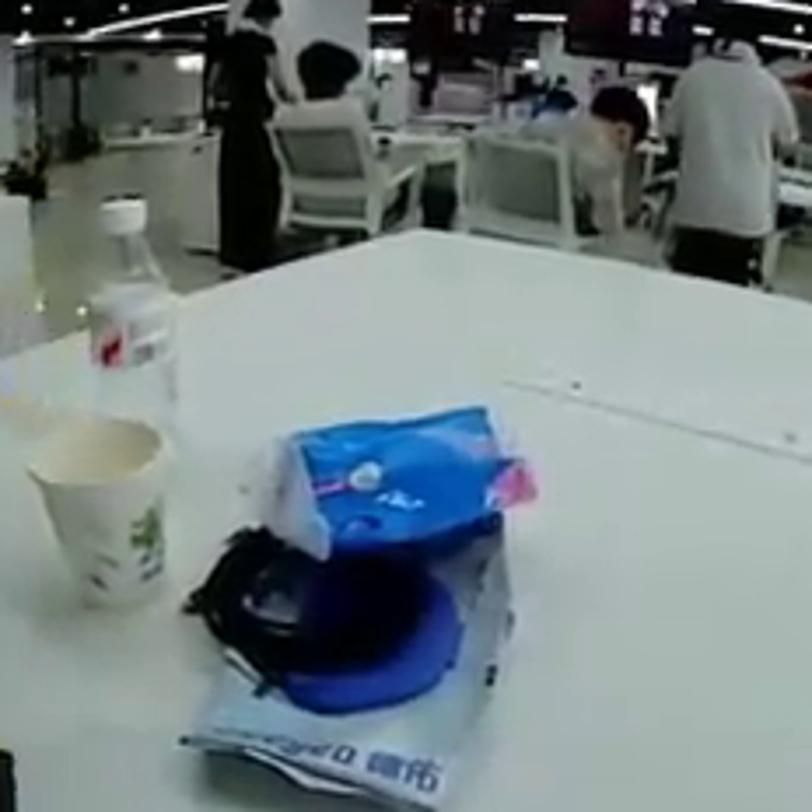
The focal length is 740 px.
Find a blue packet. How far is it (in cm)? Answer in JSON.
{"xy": [421, 481], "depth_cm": 36.7}
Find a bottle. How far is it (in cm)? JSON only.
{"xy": [131, 306], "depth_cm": 47.0}
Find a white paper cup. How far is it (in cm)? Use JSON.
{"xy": [110, 540], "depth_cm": 33.4}
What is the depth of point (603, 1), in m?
2.916
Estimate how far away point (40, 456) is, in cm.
33.7
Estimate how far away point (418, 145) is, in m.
3.488
